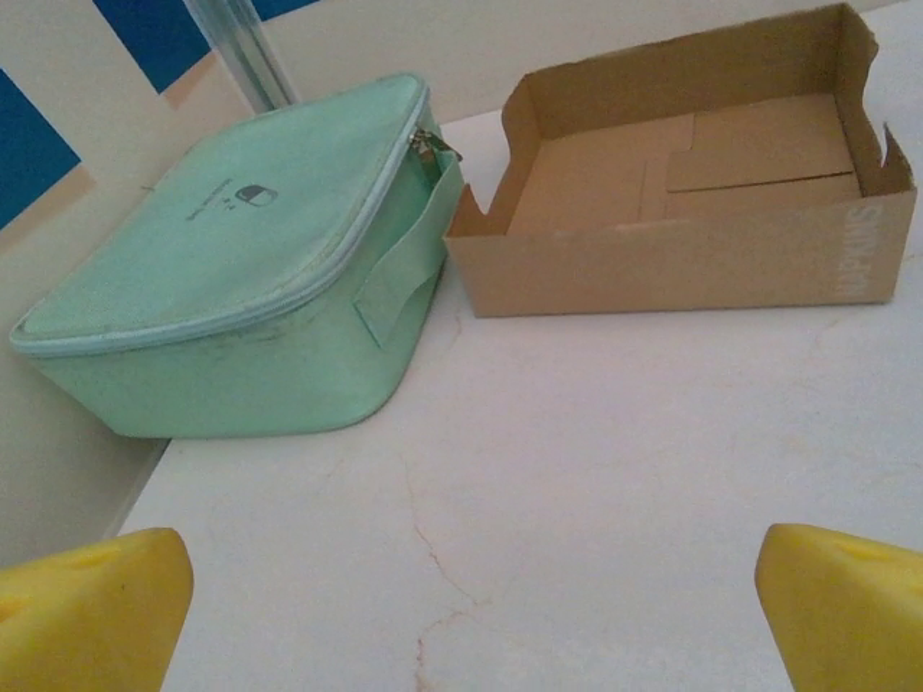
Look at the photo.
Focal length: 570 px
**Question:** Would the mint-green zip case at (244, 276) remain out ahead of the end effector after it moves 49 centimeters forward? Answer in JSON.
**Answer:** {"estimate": false}

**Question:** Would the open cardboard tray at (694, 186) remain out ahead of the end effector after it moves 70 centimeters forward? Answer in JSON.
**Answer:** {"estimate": false}

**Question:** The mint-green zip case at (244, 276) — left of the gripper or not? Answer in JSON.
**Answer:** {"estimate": true}

